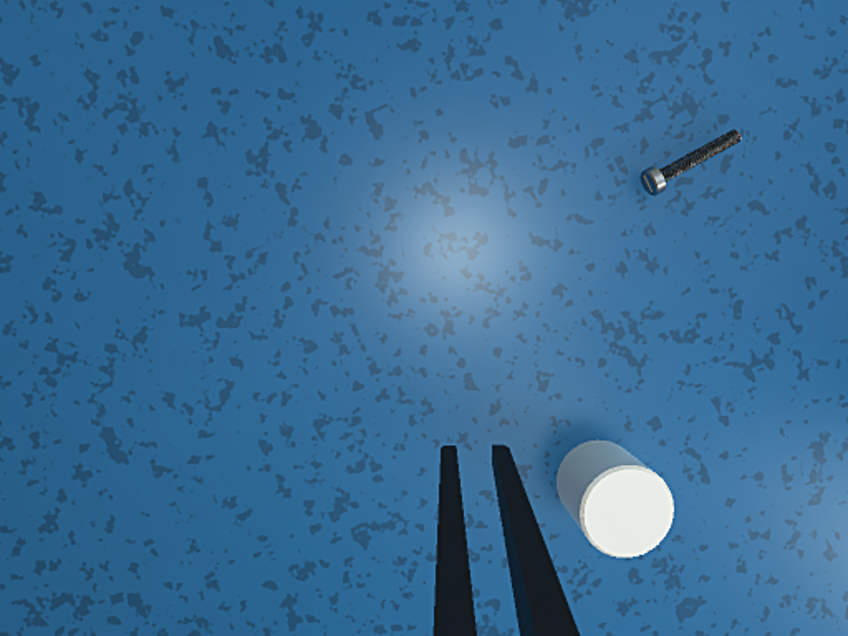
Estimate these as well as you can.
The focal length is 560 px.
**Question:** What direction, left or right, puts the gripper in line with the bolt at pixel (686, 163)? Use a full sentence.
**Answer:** To reach the bolt at pixel (686, 163), the hand has to go right.

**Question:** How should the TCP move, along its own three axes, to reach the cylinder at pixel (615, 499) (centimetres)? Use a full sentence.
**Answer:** The gripper-frame move from the fingertips to the cylinder at pixel (615, 499) is 6.1 centimeters right, 7.2 centimeters down and 7.0 centimeters forward.

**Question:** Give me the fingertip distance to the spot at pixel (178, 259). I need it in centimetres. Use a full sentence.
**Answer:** Measured from the fingertips, the spot at pixel (178, 259) is 16.3 centimeters away.

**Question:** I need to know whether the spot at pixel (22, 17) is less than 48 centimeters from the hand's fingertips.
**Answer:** Yes

